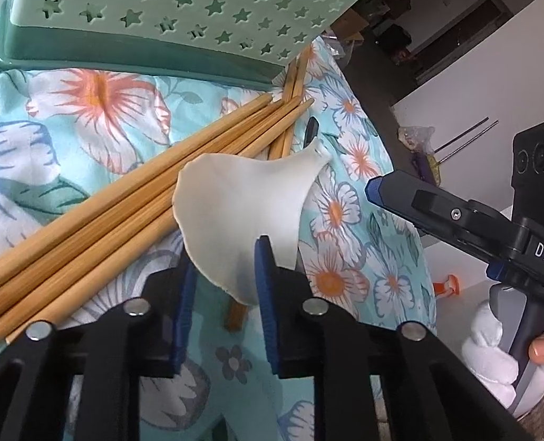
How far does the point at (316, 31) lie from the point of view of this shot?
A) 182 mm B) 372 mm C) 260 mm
A
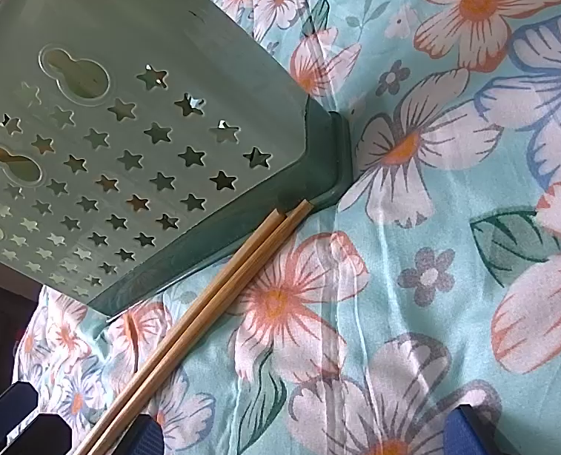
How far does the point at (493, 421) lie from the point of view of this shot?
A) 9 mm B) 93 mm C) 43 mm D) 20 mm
B
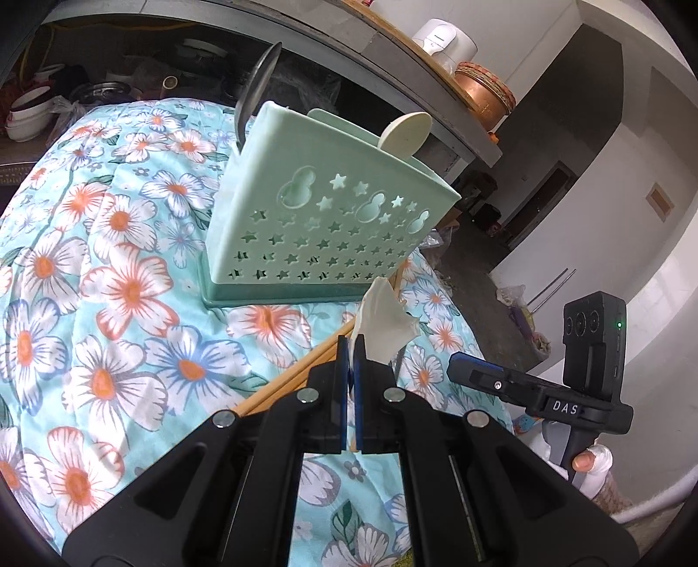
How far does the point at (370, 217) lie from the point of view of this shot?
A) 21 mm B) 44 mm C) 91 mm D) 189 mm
D
